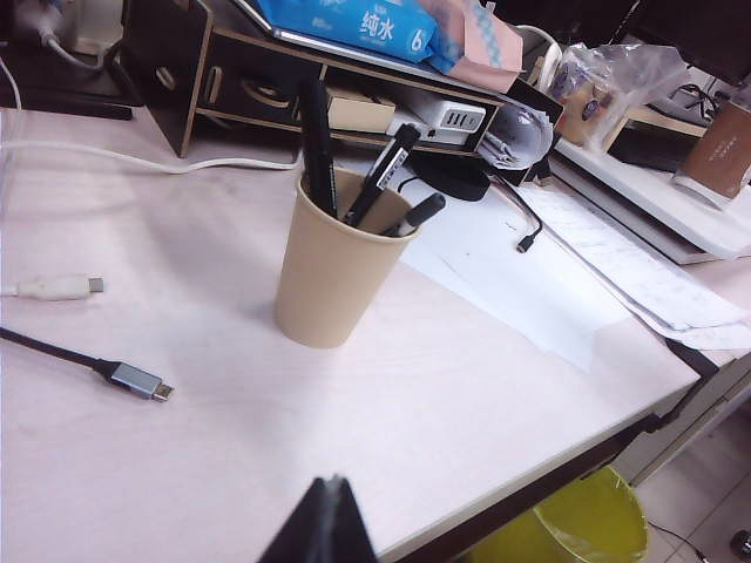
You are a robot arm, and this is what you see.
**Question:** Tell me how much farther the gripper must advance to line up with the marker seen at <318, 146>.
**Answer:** 8.7 inches.

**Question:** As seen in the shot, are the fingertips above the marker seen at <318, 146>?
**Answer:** No.

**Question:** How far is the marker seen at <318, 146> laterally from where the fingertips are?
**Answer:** Left 1.1 inches.

